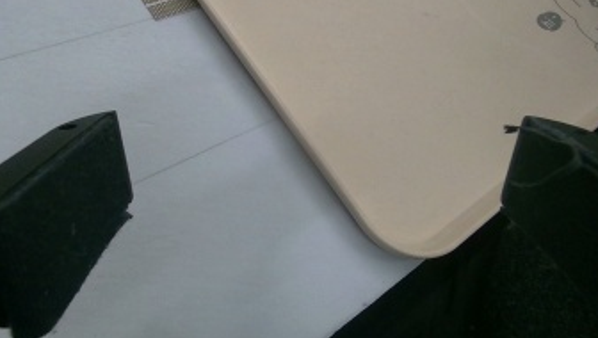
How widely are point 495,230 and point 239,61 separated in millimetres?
178

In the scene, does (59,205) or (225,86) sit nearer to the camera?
(59,205)

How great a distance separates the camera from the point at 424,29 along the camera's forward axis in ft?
0.91

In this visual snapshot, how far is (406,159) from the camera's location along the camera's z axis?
22.4 centimetres

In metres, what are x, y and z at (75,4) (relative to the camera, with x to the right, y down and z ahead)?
(-0.128, -0.094, 0.215)

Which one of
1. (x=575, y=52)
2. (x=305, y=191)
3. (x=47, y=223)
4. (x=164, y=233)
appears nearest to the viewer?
(x=47, y=223)

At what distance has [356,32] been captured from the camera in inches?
10.20

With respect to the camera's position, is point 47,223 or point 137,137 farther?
point 137,137

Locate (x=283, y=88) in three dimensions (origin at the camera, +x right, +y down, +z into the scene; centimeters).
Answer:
(-0.9, -4.7, 22.4)

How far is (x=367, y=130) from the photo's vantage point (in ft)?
0.74

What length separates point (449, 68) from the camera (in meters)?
0.27

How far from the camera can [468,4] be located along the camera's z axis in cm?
30.4

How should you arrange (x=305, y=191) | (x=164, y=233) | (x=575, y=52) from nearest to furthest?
(x=164, y=233) < (x=305, y=191) < (x=575, y=52)

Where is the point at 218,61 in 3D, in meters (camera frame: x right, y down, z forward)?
(-0.047, -0.063, 0.223)

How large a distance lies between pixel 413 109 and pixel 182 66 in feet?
0.46

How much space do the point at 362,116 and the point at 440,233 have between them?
3.10 inches

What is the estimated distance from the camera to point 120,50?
0.21 metres

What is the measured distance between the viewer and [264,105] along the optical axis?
218 millimetres

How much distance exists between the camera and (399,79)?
25.0 cm

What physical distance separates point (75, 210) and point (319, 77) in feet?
0.60

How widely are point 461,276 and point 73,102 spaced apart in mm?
219

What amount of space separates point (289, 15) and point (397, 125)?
3.96 inches

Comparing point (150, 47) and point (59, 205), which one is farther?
point (150, 47)
